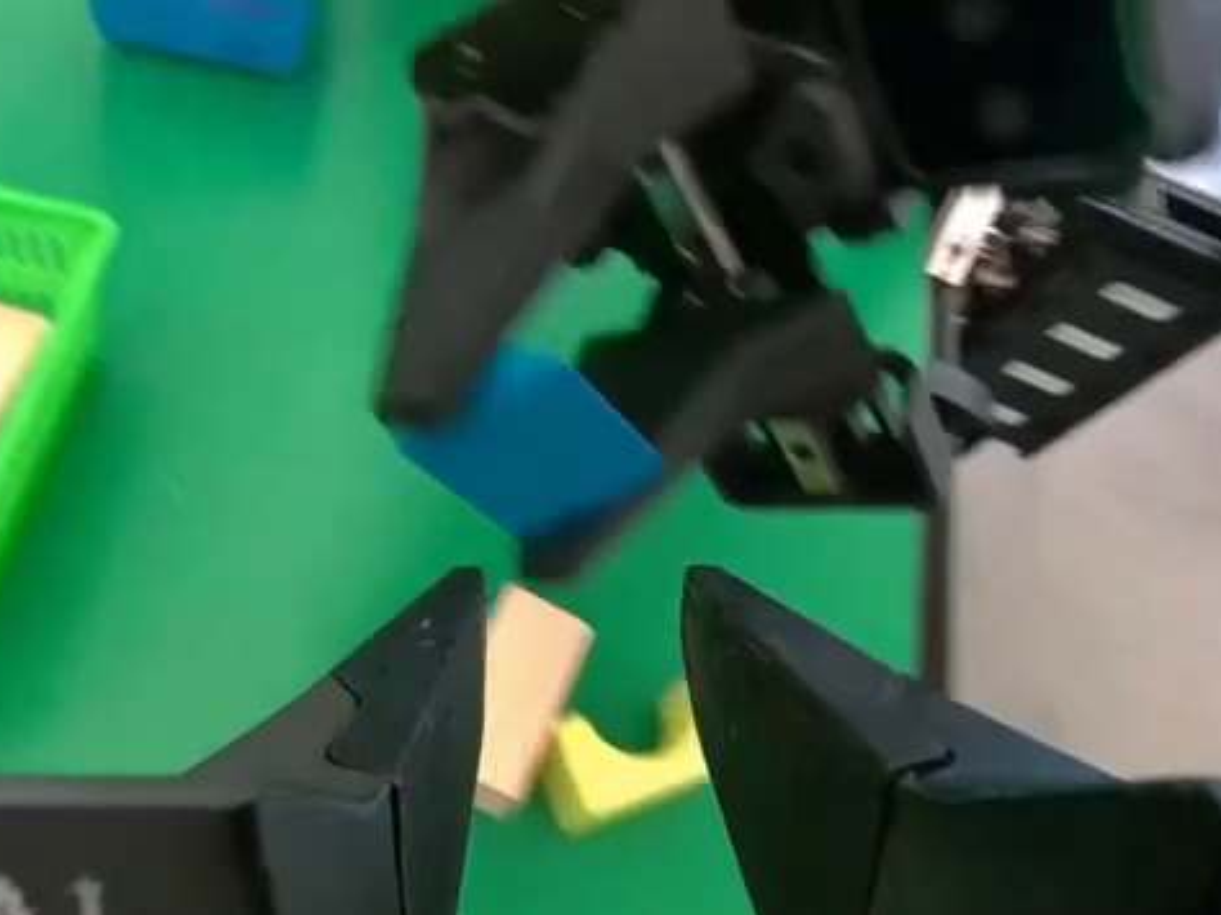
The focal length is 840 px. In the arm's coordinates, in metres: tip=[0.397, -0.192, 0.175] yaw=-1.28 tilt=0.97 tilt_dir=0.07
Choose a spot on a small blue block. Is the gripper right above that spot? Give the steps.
Small blue block: pixel (539, 454)
Going straight down, the gripper lands at: (365, 845)
Error right in the picture ≈ -0.002 m
Error up in the picture ≈ 0.032 m
Picture right, in the arm's axes = (cos(yaw), sin(yaw)) = (cos(-1.28), sin(-1.28)) = (0.287, -0.958)
Picture up, in the arm's axes = (-sin(yaw), cos(yaw)) = (0.958, 0.287)
Move = error right × picture right + error up × picture up = -0.002 × (0.287, -0.958) + 0.032 × (0.958, 0.287) = (0.030, 0.011) m
New position = tip + move = (0.397, -0.192) + (0.030, 0.011) = (0.427, -0.181) m
Length of the move = √(0.030² + 0.011²) = 0.032 m
Lined up (within 0.02 m)? 0.032 ≥ 0.02, so no
